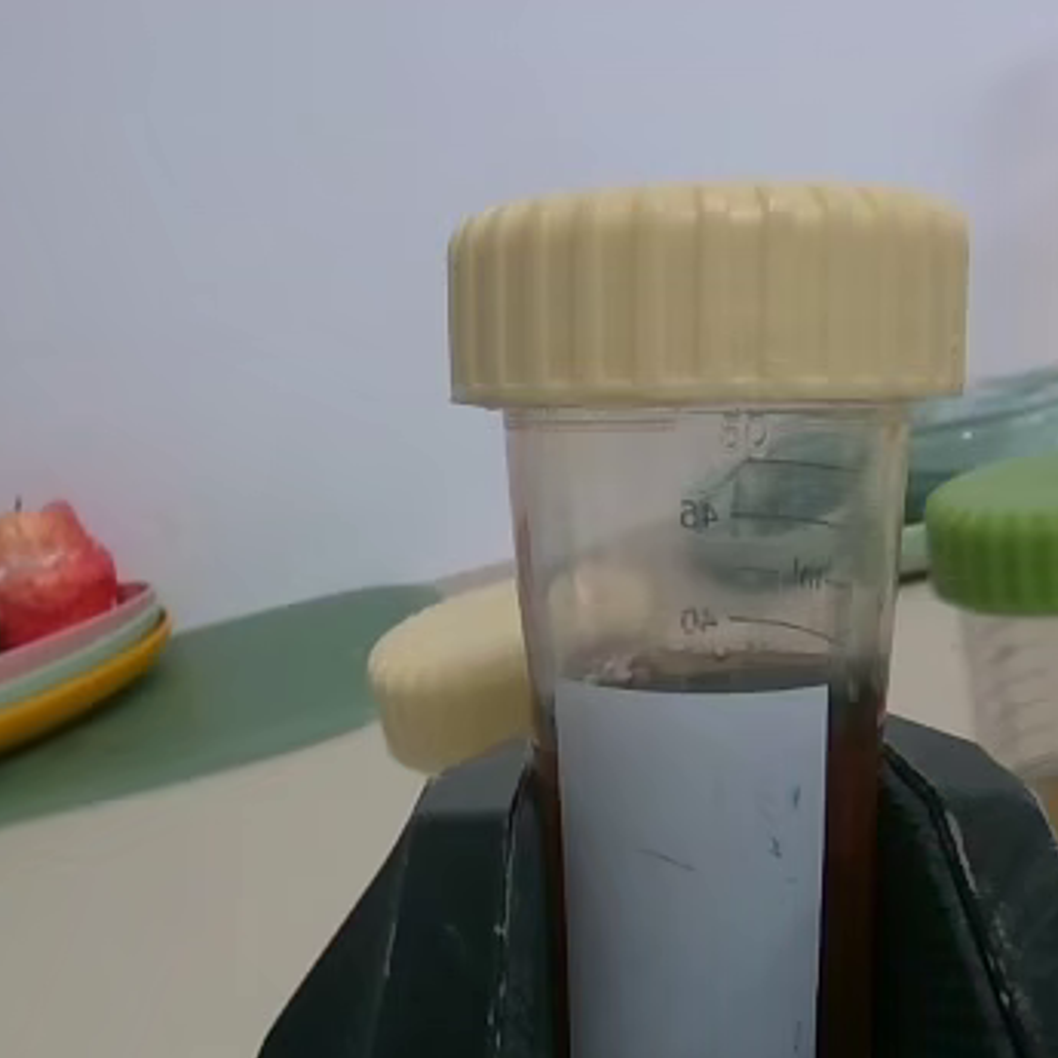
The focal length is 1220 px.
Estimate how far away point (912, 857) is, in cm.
7.5
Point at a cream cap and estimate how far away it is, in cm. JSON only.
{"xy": [682, 292], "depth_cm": 6.4}
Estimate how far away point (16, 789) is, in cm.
46.8
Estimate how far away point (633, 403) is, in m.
0.068
